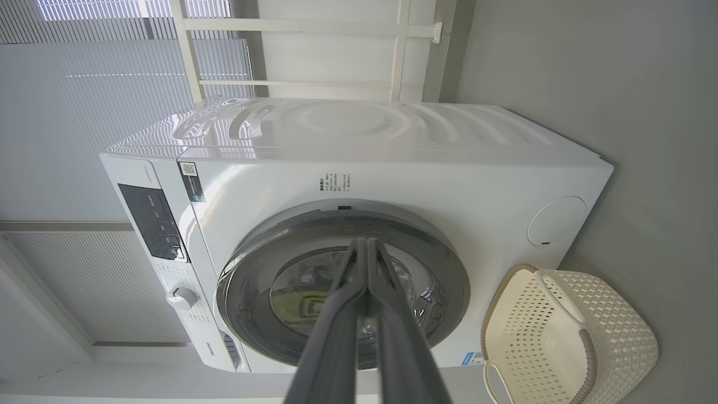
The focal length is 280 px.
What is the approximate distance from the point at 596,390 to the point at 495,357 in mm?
261

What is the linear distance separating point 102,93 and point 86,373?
1690 mm

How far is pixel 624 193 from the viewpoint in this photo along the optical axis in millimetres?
414

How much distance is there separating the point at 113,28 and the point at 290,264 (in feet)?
3.80

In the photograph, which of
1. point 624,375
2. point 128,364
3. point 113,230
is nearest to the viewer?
point 624,375

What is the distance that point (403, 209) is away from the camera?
43.0 cm

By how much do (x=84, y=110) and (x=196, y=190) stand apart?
1141 mm

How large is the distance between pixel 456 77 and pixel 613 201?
2.350ft

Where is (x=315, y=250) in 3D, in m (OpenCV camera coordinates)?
(-0.069, 0.081, 0.437)

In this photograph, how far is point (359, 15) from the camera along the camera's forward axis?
1.00 meters

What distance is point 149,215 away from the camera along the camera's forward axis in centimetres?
43.1

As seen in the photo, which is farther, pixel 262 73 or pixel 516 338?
pixel 262 73

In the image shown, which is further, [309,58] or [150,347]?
[150,347]

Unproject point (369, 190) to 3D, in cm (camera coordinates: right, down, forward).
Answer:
(1.6, -1.4, 41.2)

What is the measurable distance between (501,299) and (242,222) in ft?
1.68

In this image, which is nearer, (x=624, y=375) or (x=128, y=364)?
(x=624, y=375)

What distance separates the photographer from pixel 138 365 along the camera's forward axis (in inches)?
62.97

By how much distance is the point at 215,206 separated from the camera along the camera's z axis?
16.41 inches

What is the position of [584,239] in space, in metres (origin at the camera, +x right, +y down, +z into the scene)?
(0.412, 0.073, 0.489)

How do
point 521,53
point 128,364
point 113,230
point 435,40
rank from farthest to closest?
point 128,364, point 113,230, point 435,40, point 521,53

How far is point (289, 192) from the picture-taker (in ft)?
1.34

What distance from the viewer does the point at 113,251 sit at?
4.480 ft

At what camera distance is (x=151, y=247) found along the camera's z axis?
0.47m
